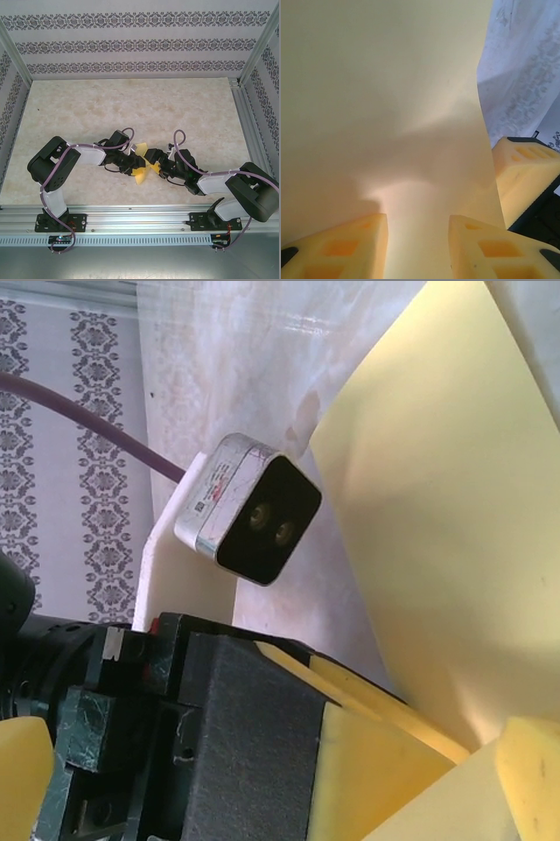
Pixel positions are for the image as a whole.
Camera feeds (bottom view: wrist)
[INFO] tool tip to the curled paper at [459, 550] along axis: 6.1cm.
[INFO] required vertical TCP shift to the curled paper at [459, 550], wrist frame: Up by 1.5cm.
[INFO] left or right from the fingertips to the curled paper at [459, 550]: Right.
